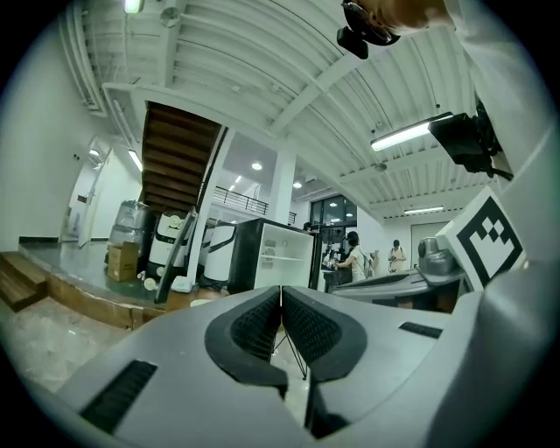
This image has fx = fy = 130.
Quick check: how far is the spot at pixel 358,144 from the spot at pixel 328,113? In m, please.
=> They're about 1.14 m apart.
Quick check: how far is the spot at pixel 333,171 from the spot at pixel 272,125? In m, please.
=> They're about 2.33 m apart.
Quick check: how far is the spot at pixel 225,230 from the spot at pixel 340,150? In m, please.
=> They're about 3.34 m apart.
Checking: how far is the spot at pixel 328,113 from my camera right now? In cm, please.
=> Looks like 205 cm.
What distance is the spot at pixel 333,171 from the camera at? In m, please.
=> I'd estimate 3.78 m.
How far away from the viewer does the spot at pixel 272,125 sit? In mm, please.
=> I'd estimate 2387 mm.
